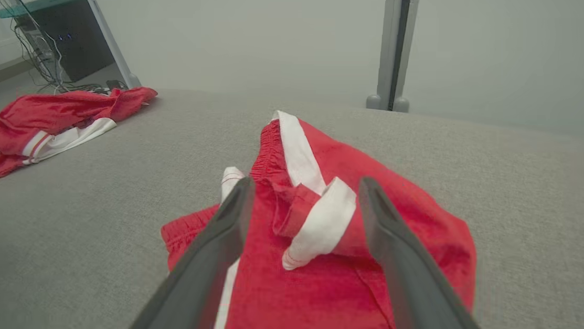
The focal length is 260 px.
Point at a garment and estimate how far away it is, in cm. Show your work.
Pixel: (46, 123)
Edges: (54, 95), (75, 146)
Size in the image = sqrt((75 - 54)^2 + (146 - 95)^2) = 55 px
Actual size: about 8.3 cm
Distance from the camera = focal length * actual size / size in the image = 260 * 8.3 / 55 = 39.2 cm
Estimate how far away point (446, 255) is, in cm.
16.0
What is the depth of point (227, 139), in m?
0.36
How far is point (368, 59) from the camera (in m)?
0.66
